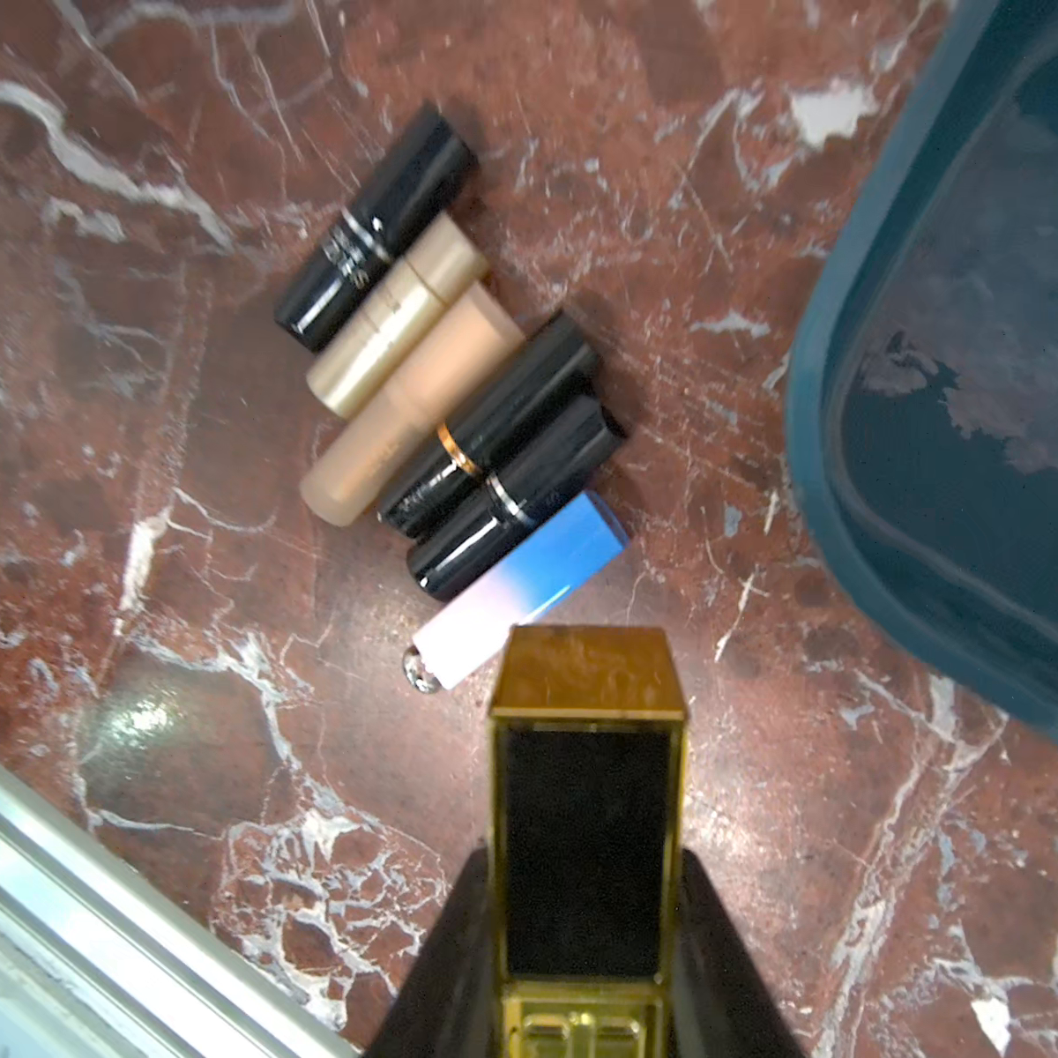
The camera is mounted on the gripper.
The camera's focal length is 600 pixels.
how far and which way, in camera directions (left/right, up/down, forward/back), is the beige tube @ (476, 336) from the gold-and-black square lipstick @ (588, 703)?
0.030 m left; 0.071 m up; 0.102 m forward.
In this gripper camera view, is the beige tube too wide to fit between fingers that open to 0.04 m?
No.
